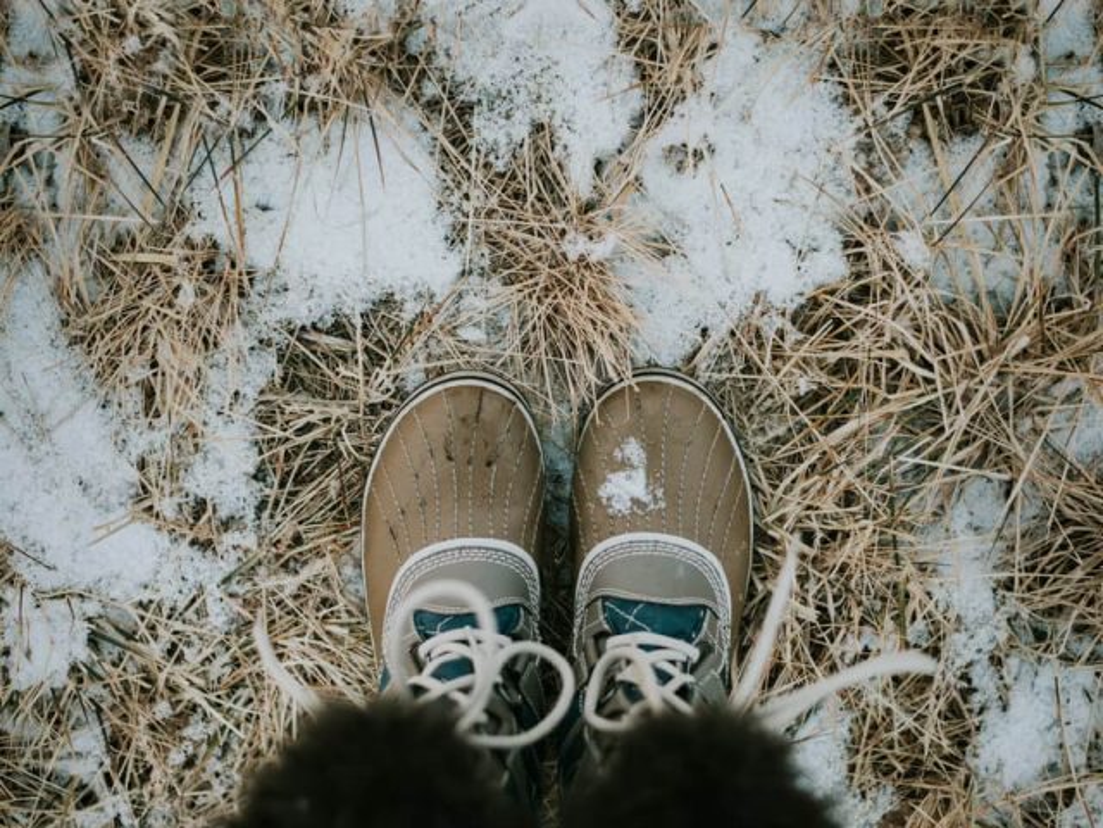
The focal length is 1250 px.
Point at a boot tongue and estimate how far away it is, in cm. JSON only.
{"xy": [462, 621], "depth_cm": 70.4}
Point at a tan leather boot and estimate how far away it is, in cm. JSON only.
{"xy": [655, 554], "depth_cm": 71.7}
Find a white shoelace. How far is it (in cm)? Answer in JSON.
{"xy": [679, 659], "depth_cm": 69.4}
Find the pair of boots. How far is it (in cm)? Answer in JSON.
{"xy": [619, 564], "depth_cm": 71.3}
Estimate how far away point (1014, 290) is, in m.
0.709
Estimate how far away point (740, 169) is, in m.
0.700
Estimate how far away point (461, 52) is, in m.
0.702
